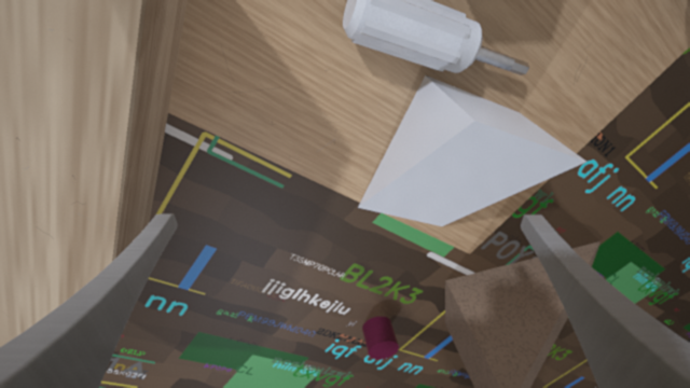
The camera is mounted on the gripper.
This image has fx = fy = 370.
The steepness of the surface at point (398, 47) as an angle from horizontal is 52°.
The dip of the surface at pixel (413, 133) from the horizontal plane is 90°.
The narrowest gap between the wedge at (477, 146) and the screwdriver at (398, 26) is 0.7 cm.
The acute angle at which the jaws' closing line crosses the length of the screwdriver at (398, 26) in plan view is 19°.
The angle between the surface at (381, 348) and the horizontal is 2°.
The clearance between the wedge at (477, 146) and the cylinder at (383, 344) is 10.1 cm.
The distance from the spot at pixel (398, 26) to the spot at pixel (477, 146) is 6.1 cm.
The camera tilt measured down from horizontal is 53°.
